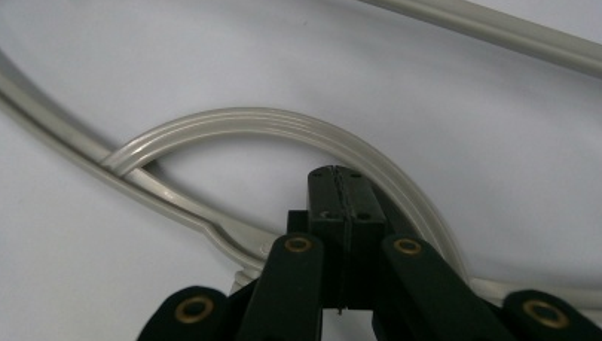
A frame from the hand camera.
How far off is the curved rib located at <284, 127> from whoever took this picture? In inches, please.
~4.5 inches.
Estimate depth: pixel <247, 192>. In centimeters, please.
~13.2 centimeters.
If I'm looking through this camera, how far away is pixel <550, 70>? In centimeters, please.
~12.3 centimeters.
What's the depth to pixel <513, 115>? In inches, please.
~4.8 inches.
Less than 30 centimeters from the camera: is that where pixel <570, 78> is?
Yes.
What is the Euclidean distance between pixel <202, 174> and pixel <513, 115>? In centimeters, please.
~12.3 centimeters.
